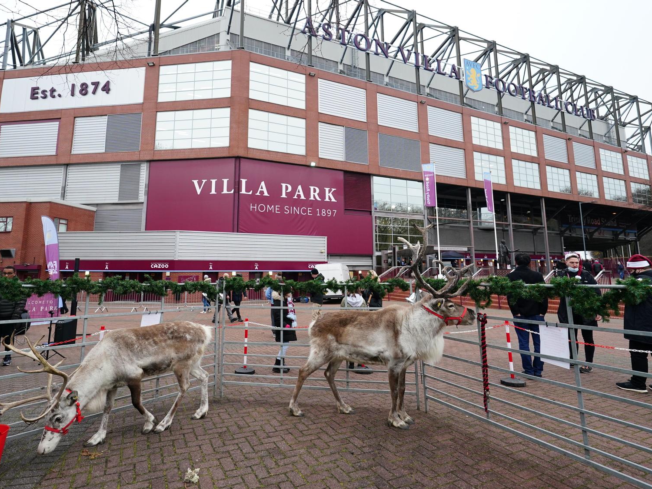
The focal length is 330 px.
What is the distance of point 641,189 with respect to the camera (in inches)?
2041

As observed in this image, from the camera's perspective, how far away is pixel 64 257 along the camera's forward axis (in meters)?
24.2

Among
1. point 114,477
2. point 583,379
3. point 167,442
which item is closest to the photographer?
point 114,477

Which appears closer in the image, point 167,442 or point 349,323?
point 167,442

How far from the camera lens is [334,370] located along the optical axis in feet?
17.5

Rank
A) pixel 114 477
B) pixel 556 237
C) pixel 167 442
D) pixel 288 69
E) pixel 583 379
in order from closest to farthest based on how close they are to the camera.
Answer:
pixel 114 477 → pixel 167 442 → pixel 583 379 → pixel 288 69 → pixel 556 237

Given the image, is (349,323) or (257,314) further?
(257,314)

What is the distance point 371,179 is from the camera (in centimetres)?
3319

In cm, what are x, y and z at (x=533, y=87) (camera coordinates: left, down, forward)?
(-2645, -2033, 4610)

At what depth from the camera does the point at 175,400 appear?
4.60 metres

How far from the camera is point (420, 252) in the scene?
5.20 metres

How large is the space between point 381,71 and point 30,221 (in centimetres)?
3946

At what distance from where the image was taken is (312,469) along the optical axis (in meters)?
3.55

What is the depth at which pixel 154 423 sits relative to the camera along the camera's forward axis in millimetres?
4418

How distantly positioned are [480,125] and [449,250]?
14638 mm

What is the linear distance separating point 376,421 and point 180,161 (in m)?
28.2

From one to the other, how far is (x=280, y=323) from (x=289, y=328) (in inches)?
88.6

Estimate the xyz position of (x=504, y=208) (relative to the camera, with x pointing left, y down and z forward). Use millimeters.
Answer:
(-22410, -4559, 45031)

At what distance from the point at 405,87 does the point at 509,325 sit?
139 ft

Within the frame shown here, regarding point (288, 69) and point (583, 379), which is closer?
point (583, 379)

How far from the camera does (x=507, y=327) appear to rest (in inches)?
247

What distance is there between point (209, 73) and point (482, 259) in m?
29.0

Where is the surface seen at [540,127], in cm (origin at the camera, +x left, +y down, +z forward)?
(-2667, -1480, 4496)
